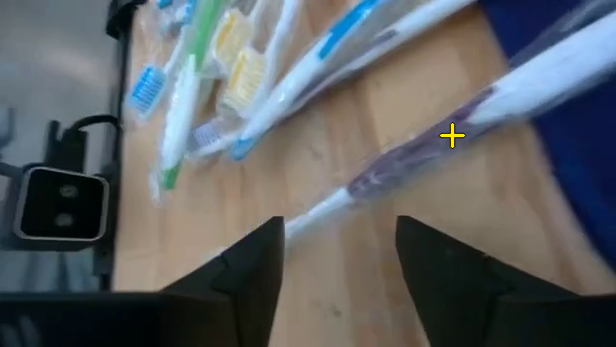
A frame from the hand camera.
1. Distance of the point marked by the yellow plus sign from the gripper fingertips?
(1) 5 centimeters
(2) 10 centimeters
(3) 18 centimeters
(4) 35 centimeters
1
